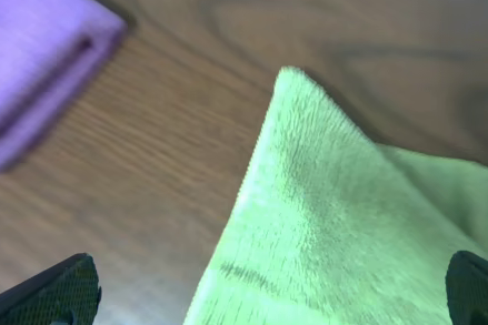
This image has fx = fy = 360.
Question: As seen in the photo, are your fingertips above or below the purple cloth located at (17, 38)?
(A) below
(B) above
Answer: A

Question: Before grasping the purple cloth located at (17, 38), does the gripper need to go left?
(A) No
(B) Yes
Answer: B

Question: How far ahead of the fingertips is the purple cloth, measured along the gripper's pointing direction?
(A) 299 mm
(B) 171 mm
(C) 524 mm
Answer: B

